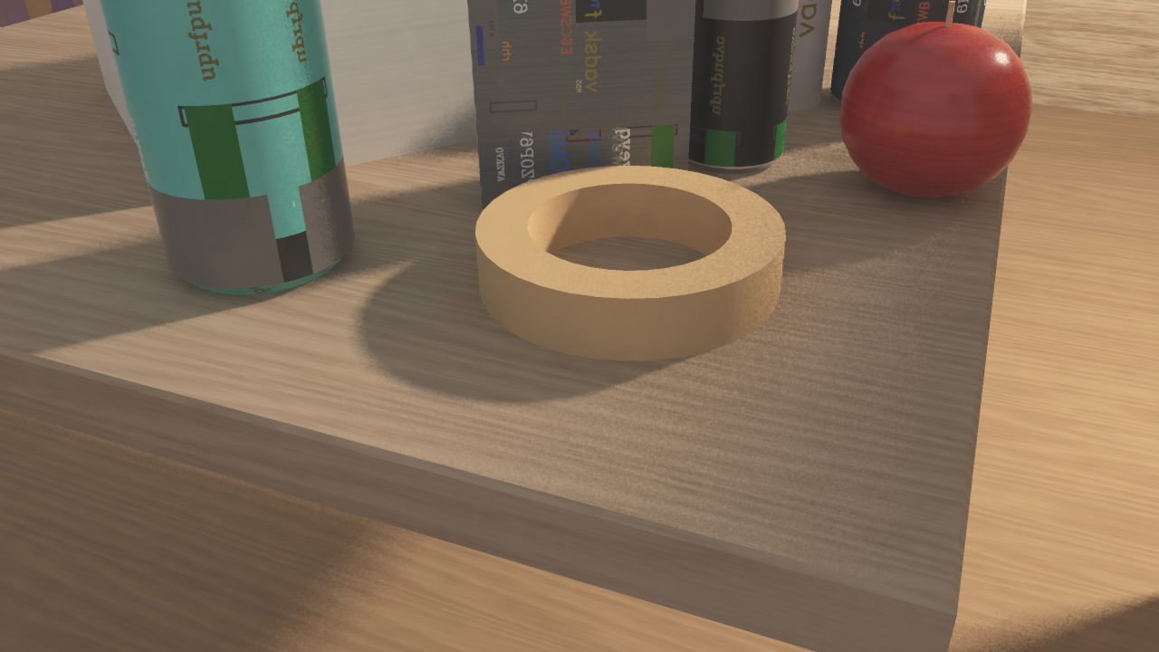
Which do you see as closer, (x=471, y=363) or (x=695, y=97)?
(x=471, y=363)

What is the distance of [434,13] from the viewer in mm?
470

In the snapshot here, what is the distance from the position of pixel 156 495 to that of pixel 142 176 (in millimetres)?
935

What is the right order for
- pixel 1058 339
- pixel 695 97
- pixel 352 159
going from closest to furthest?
pixel 695 97 < pixel 352 159 < pixel 1058 339

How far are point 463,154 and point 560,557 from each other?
0.882ft

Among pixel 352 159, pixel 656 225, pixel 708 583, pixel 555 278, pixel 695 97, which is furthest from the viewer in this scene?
pixel 352 159

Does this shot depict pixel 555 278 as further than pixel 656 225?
No

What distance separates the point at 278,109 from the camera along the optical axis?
33.7 centimetres

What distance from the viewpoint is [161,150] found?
339 millimetres

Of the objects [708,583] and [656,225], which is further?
[656,225]

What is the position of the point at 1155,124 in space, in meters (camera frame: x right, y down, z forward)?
(1.445, -0.505, 2.449)

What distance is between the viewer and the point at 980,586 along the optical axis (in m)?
1.13

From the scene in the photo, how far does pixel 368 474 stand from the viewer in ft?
0.96

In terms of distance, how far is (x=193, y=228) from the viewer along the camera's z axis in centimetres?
35.1

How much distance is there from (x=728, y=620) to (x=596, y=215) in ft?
0.62

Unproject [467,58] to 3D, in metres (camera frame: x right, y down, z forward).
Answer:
(-0.056, -0.134, 0.489)

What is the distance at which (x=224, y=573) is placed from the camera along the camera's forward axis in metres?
1.17

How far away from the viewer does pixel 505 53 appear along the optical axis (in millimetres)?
395

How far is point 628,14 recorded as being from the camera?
0.39 m

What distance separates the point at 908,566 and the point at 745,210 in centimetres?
16.6

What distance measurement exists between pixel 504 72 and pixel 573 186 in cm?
5.5

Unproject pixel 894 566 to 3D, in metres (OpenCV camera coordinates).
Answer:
(0.079, 0.060, 0.245)

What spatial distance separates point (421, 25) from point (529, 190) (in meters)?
0.13
